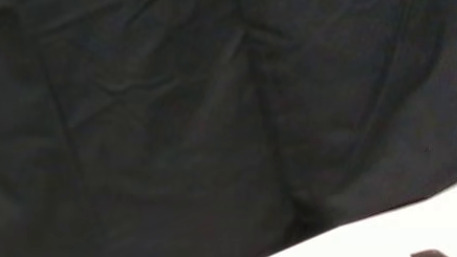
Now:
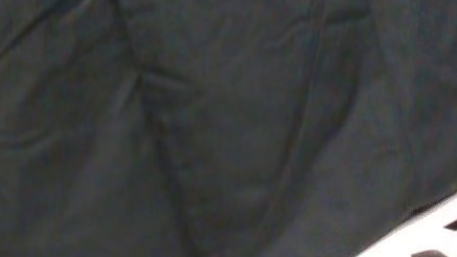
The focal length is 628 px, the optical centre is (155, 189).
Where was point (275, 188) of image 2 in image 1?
[361, 131]
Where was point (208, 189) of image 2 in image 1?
[301, 131]
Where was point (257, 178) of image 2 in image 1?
[345, 123]
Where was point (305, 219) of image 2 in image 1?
[387, 160]
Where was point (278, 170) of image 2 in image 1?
[364, 116]
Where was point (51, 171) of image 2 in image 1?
[172, 109]
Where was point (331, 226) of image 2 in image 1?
[411, 167]
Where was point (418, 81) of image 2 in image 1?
out of view
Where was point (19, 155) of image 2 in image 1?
[148, 95]
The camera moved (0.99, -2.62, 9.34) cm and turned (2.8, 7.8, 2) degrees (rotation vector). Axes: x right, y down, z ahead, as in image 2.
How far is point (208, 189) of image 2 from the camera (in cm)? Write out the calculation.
In image 1: (301, 131)
Lens distortion: small
Corrected for the turn = (301, 131) rotated by (-2.8, -7.8, -2) degrees = (211, 159)
Disparity in y = 159 - 189 = -30 px
Pixels from centre = 159 - 189 = -30 px
Depth = (focal length · move down - pixels from centre · move ahead) / disparity = (628 · (-2.62) - (-30) · 9.34) / (-30) = (-1645.36 - (-280.2)) / (-30) = -1365.16 / (-30) = 45.5 cm
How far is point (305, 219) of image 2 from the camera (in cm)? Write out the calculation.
In image 1: (387, 160)
Lens distortion: small
Corrected for the turn = (387, 160) rotated by (-2.8, -7.8, -2) degrees = (293, 185)
Disparity in y = 185 - 219 = -34 px
Pixels from centre = 185 - 189 = -4 px
Depth = (focal length · move down - pixels from centre · move ahead) / disparity = (628 · (-2.62) - (-4) · 9.34) / (-34) = (-1645.36 - (-37.36)) / (-34) = -1608 / (-34) = 47.3 cm
